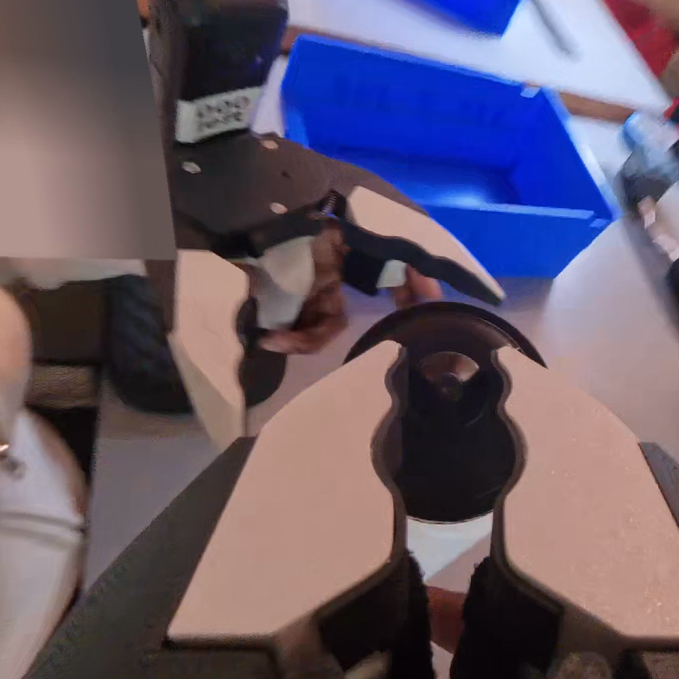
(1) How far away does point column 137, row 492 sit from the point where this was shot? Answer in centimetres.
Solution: Around 37.0 cm
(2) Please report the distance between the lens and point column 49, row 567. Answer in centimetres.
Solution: Around 33.5 cm
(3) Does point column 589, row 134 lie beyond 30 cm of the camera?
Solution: Yes
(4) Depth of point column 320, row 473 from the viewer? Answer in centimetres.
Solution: Around 8.8 cm
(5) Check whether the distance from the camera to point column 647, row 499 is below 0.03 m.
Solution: No
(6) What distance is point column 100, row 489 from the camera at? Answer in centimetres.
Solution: Around 36.9 cm
